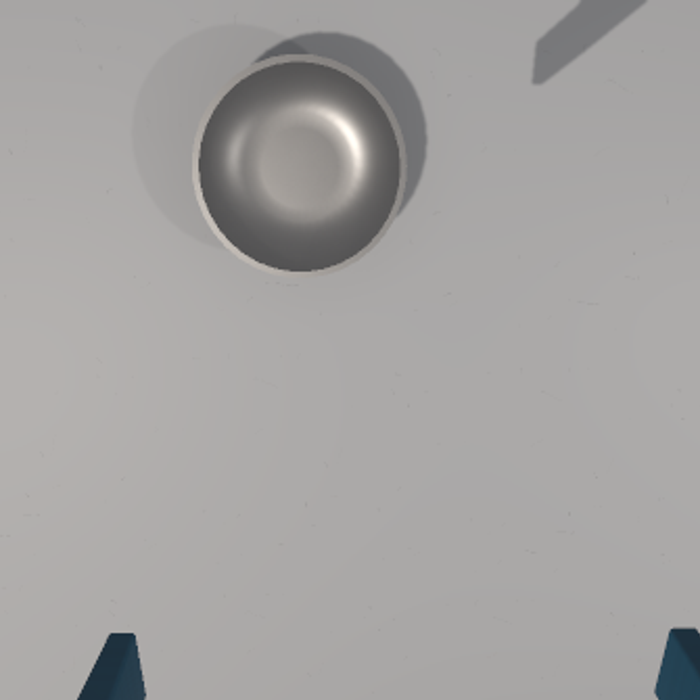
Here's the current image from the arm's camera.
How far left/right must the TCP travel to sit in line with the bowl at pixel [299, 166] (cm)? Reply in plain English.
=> Looks like 2.7 centimeters to the left.
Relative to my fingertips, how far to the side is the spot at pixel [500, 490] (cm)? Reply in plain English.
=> Around 9.0 centimeters to the right.
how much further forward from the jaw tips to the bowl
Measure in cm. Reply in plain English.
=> I'd say 24.8 centimeters.
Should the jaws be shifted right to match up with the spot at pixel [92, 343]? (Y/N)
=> N
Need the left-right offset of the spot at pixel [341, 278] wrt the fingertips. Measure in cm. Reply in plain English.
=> Estimate: 0.6 centimeters to the left.
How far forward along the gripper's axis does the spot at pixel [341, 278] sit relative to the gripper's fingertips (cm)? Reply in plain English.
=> 25.2 centimeters ahead.
